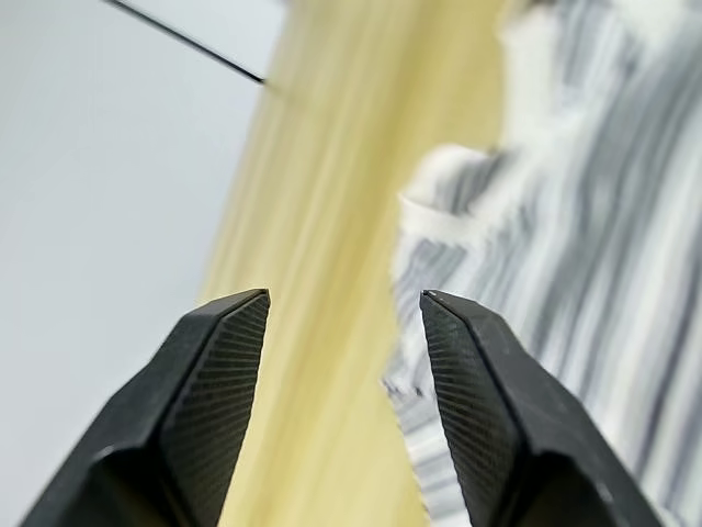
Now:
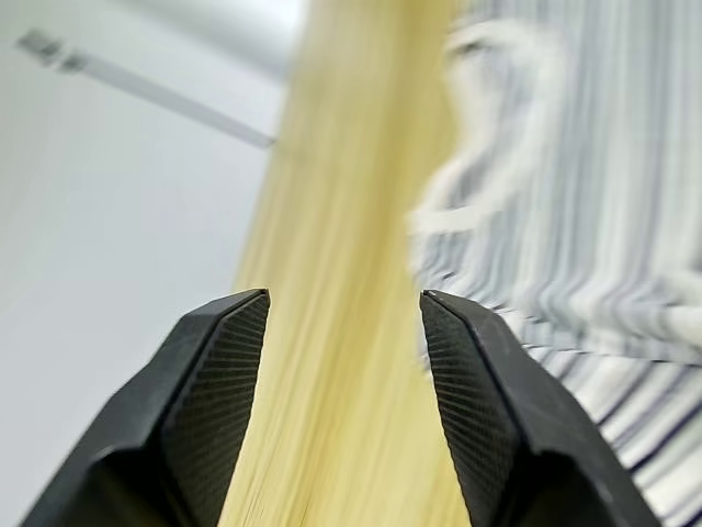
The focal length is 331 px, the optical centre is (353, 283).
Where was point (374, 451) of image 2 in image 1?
[339, 471]
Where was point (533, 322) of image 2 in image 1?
hidden
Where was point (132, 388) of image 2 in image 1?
on the gripper
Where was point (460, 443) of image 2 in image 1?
on the gripper
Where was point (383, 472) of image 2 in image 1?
[347, 496]
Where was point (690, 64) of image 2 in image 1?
out of view
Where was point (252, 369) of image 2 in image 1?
on the gripper
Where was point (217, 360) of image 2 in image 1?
on the gripper
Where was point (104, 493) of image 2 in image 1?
on the gripper
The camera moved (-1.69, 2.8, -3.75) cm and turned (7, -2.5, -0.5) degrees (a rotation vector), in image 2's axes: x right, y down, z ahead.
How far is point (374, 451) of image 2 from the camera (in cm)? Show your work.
In image 1: (339, 471)
Lens distortion: small
Corrected for the turn = (339, 471) rotated by (-7, 2.5, 0.5) degrees = (351, 528)
Parallax in y = 528 - 451 = 77 px
Pixels from centre = 528 - 283 = 245 px
Depth = (focal length * move down - pixels from centre * move ahead) / parallax = (331 * 2.8 - 245 * (-3.75)) / 77 = (926.8 - (-918.75)) / 77 = 1845.55 / 77 = 24.0 cm
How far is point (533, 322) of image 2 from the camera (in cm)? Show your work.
In image 1: hidden, so can't triangulate
Estimated depth ~ 17.6 cm
